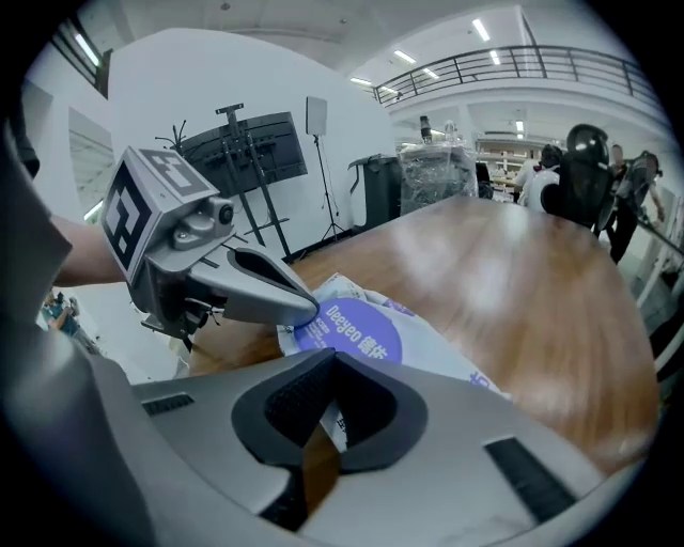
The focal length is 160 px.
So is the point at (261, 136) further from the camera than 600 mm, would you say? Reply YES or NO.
YES.
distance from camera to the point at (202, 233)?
Roughly 102 mm.
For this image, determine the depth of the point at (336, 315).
Roughly 137 mm.
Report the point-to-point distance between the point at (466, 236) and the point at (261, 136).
Roughly 1701 mm.
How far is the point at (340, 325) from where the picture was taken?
Roughly 130 mm.
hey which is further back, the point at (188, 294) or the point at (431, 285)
The point at (431, 285).
